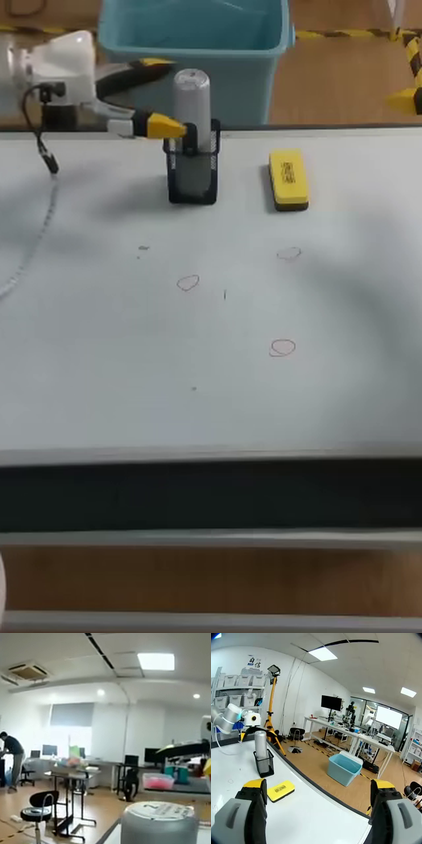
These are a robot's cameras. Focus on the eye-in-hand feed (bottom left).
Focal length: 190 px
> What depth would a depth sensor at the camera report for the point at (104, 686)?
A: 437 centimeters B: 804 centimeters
A: 437 centimeters
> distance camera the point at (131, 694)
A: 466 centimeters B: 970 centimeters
A: 466 centimeters
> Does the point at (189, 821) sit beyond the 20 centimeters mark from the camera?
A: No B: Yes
A: No
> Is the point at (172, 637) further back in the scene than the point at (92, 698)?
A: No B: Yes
A: No
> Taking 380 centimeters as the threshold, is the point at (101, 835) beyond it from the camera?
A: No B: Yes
A: No
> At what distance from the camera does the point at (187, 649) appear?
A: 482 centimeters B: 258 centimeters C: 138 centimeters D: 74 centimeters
B: 258 centimeters
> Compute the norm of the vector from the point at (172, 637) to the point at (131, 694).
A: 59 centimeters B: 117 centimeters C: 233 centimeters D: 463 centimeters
C: 233 centimeters
